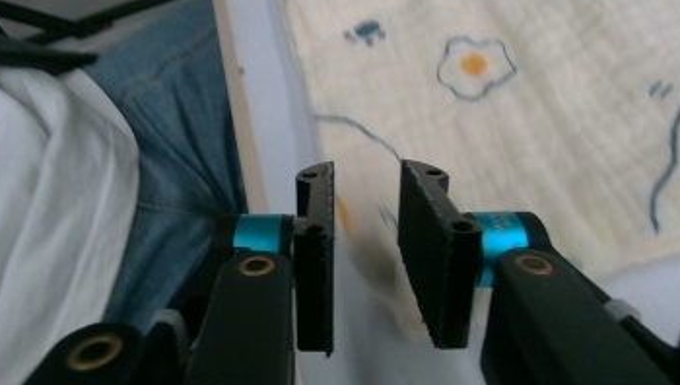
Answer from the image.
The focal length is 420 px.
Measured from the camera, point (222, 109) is 31.5 centimeters away.
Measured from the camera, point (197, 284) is 6.9 centimeters away.
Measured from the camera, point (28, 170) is 22.1 centimeters away.
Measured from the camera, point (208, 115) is 31.1 centimeters away.
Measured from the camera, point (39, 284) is 20.5 centimeters away.
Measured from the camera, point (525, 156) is 13.7 centimeters away.
